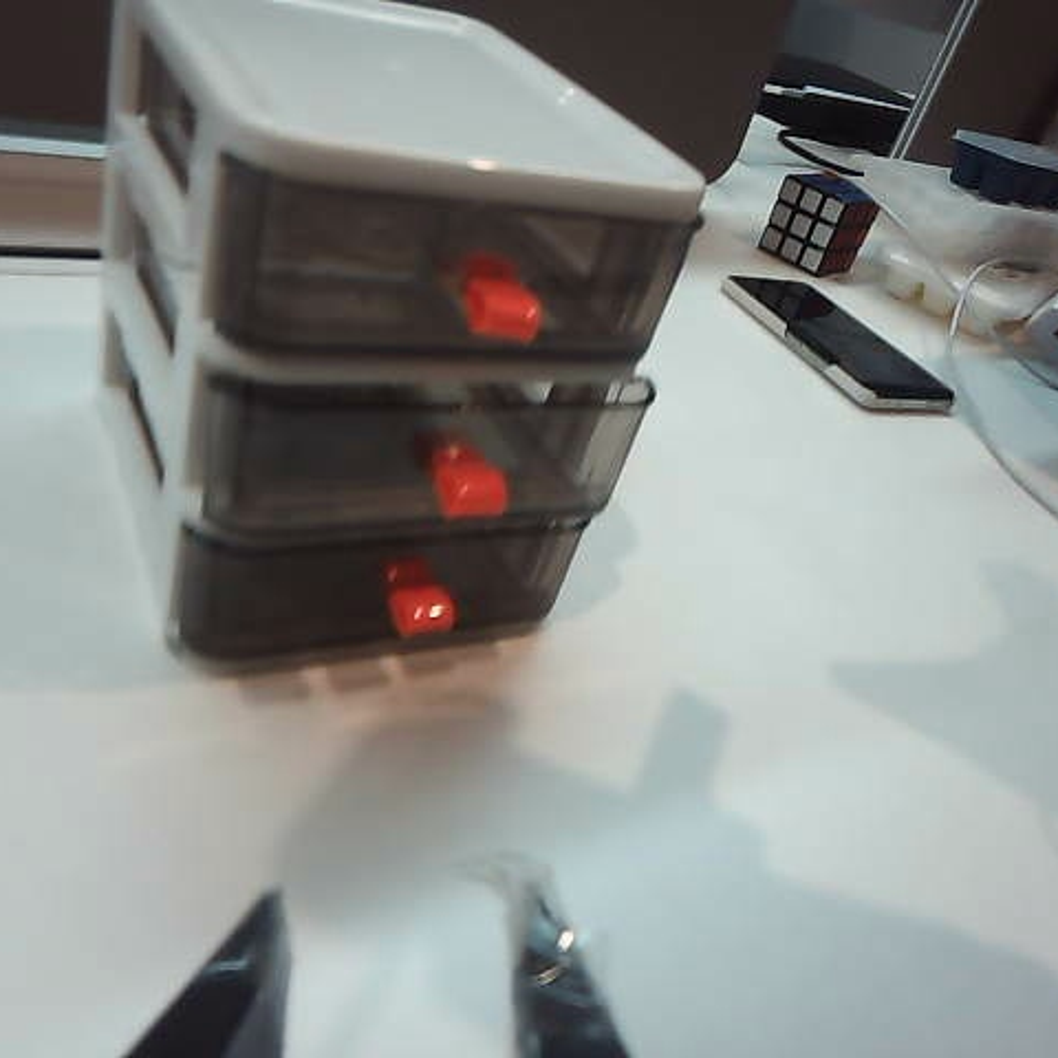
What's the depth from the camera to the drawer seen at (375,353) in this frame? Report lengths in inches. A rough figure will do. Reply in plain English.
The drawer seen at (375,353) is at a depth of 10 inches.
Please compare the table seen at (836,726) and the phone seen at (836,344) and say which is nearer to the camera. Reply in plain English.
Comparing the table seen at (836,726) with the phone seen at (836,344), the nearer to the camera is the table.
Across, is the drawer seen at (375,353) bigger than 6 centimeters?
Nope.
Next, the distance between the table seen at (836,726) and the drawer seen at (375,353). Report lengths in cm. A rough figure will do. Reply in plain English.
The estimated distance from the drawer seen at (375,353) to the table seen at (836,726) is 22 centimeters.
